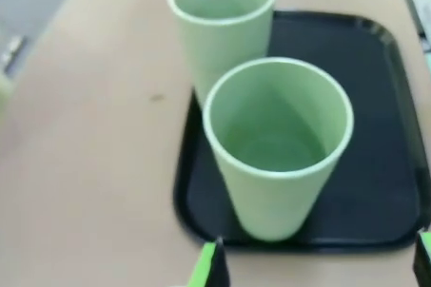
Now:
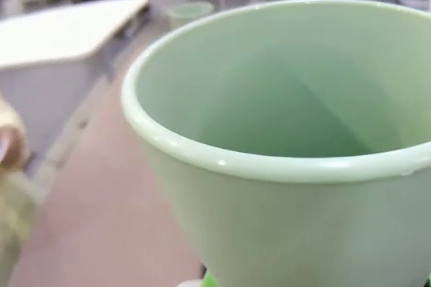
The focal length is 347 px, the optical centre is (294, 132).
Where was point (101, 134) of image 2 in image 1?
[79, 13]
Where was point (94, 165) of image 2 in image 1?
[68, 49]
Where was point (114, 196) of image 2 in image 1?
[86, 84]
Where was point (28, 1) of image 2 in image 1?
out of view
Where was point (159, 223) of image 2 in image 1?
[132, 116]
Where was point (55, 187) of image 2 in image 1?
[24, 78]
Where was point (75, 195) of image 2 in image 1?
[44, 85]
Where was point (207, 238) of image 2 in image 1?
on the gripper
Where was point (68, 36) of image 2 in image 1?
out of view
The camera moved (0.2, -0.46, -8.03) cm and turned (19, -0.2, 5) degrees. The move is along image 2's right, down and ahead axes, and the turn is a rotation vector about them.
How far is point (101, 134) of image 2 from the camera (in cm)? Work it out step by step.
In image 1: (79, 13)
Lens distortion: too large to triangulate
Depth by eye ≈ 59.9 cm
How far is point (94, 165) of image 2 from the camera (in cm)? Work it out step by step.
In image 1: (68, 49)
Lens distortion: too large to triangulate
Depth by eye ≈ 52.9 cm
